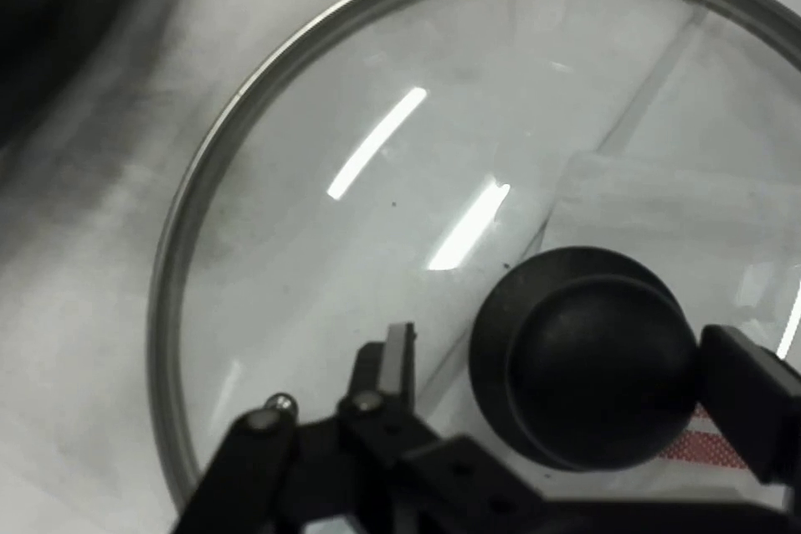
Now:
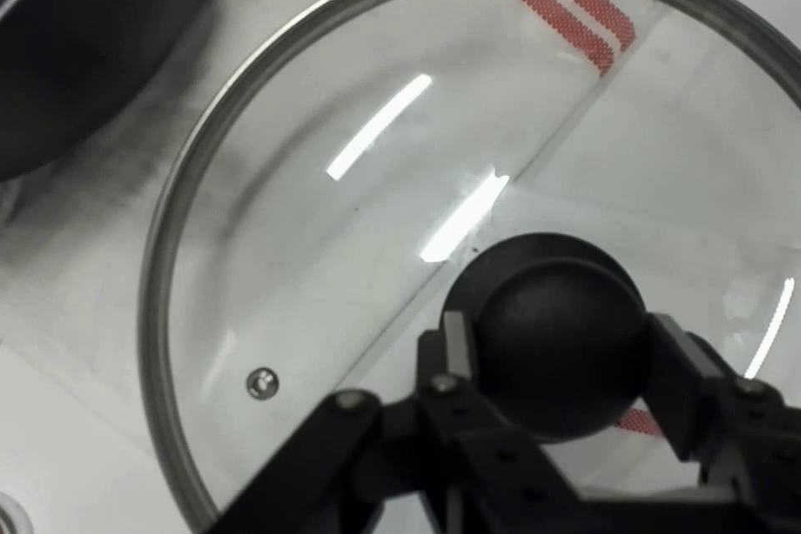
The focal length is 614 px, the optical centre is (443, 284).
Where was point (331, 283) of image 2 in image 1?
[370, 306]
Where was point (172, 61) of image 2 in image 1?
[135, 29]
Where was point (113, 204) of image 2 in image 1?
[72, 226]
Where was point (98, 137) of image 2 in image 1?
[45, 139]
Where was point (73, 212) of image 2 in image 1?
[20, 241]
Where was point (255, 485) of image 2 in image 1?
on the gripper
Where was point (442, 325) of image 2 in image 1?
moved
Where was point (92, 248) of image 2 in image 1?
[49, 287]
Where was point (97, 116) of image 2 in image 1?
[28, 101]
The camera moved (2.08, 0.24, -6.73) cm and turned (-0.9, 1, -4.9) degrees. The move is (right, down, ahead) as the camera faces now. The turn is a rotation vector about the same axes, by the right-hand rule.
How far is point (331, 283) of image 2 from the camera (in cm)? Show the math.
Same point in image 1: (370, 306)
Lens distortion: small
Without the rotation = (370, 306) rotated by (0.9, -1, 4.9) degrees = (358, 290)
Disparity in x = 358 - 331 = 27 px
Pixels from centre = 358 - 443 = -85 px
Depth = (focal length * move right - pixels from centre * move ahead) / disparity = (614 * 2.08 - (-85) * (-6.73)) / 27 = (1277.12 - 572.05) / 27 = 705.07 / 27 = 26.1 cm
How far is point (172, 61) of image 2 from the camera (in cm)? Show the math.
Same point in image 1: (135, 29)
Lens distortion: small
Without the rotation = (135, 29) rotated by (0.9, -1, 4.9) degrees = (143, -11)
Disparity in y = -11 - 61 = -72 px
Pixels from centre = -11 - 284 = -295 px
Depth = (focal length * move down - pixels from centre * move ahead) / disparity = (614 * 0.24 - (-295) * (-6.73)) / (-72) = (147.36 - 1985.35) / (-72) = -1837.99 / (-72) = 25.5 cm
